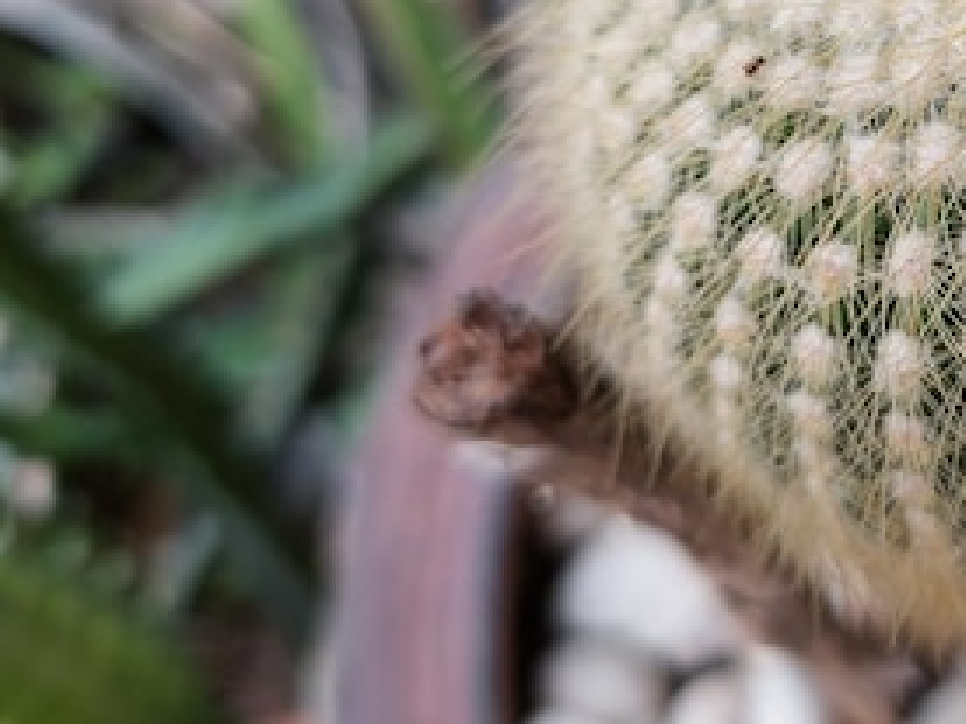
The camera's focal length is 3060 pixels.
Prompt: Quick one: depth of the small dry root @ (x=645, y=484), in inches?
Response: I'd estimate 10.4 inches.

